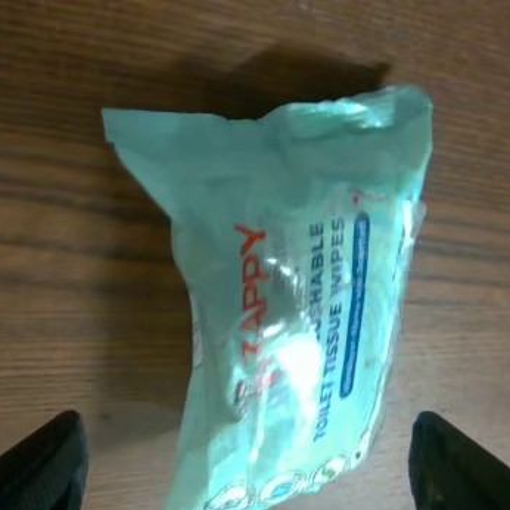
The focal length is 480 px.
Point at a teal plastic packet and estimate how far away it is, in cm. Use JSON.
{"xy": [285, 190], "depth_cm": 10.0}
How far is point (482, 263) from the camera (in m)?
0.175
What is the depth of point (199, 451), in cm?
10.7
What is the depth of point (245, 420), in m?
0.104
